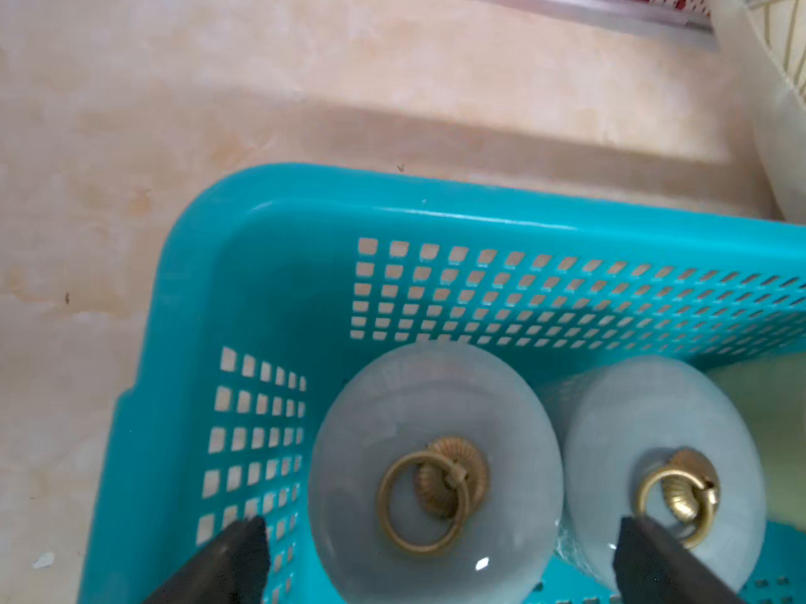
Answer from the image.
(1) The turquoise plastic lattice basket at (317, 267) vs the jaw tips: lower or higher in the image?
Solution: higher
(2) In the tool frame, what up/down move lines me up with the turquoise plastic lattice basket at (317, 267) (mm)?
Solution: up 30
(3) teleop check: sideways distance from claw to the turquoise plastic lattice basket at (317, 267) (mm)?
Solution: left 43
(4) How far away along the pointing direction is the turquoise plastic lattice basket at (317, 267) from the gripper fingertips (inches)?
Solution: 3.1
